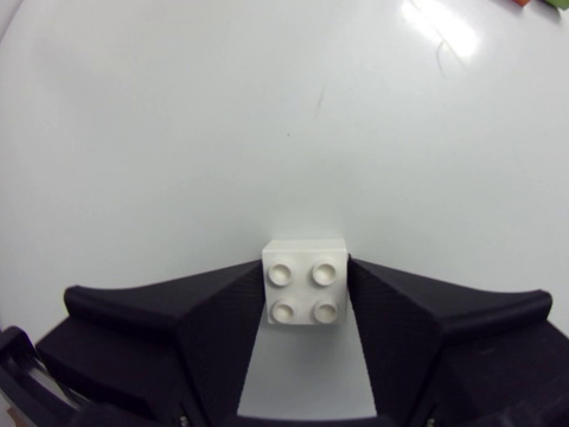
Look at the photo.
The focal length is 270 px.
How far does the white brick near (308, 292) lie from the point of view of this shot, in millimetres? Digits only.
104

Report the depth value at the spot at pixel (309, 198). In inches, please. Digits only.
4.4

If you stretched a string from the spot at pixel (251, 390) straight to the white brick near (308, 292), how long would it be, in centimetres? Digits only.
8.3

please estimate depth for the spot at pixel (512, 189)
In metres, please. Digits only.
0.095

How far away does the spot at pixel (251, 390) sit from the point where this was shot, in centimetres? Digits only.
13.2

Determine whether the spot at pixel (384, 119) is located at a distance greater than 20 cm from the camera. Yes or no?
no

